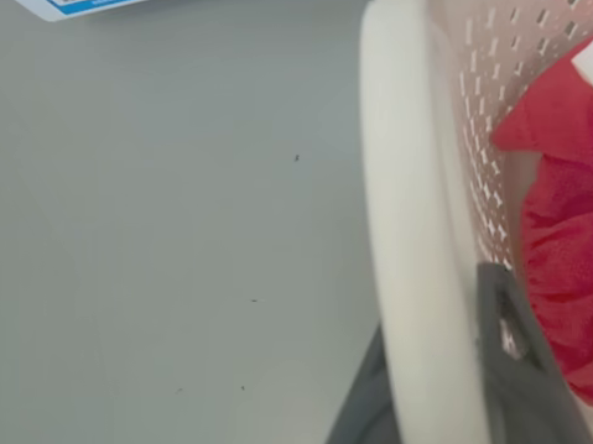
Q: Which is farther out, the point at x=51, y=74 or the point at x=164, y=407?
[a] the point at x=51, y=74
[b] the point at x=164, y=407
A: [a]
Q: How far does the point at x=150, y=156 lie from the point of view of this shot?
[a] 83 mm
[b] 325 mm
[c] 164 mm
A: [b]
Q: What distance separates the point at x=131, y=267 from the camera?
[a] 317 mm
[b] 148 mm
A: [a]
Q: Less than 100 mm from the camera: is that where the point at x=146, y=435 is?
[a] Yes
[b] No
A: [b]
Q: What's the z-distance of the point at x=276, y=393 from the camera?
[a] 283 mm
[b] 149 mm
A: [a]
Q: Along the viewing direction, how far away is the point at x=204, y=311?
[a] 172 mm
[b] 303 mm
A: [b]
